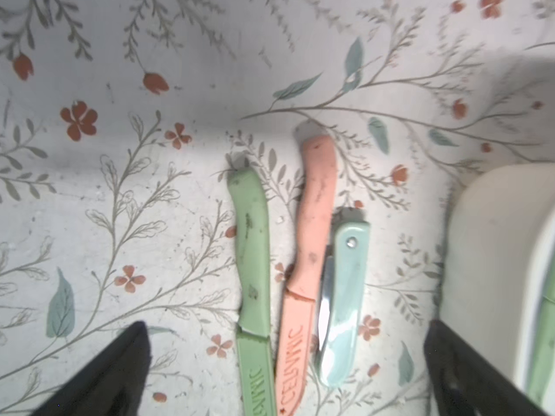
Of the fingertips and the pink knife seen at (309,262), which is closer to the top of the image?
The pink knife seen at (309,262).
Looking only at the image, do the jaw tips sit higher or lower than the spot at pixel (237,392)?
Higher.
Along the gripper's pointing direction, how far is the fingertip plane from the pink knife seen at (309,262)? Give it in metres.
0.06m.
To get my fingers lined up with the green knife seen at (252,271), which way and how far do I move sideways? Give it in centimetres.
Left: 2cm.
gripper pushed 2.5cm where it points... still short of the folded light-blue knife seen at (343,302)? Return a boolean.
True
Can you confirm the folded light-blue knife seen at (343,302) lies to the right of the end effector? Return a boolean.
True
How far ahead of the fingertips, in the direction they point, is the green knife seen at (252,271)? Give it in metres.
0.05m.
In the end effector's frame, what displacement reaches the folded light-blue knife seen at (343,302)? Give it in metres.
Right: 0.03m, down: 0.05m, forward: 0.06m.
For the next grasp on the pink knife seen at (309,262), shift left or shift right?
Right.
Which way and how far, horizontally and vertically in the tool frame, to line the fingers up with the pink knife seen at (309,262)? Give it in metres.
Right: 0.01m, down: 0.03m.
